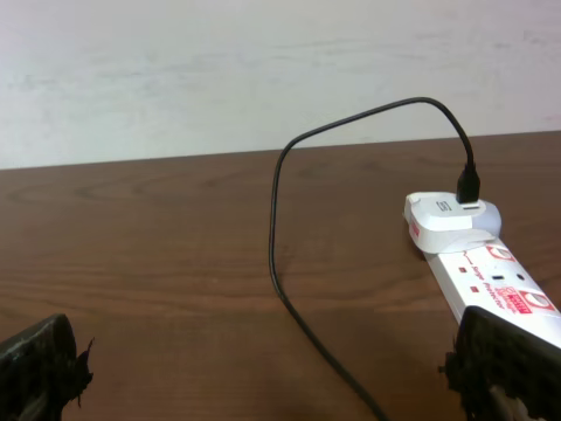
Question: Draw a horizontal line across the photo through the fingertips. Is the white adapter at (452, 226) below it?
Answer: No.

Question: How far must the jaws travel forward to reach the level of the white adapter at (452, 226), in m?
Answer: 0.211 m from the fingertips.

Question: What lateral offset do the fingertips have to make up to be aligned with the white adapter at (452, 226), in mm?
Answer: Looks like 161 mm to the right.

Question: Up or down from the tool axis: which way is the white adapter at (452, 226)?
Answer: Move the gripper down.

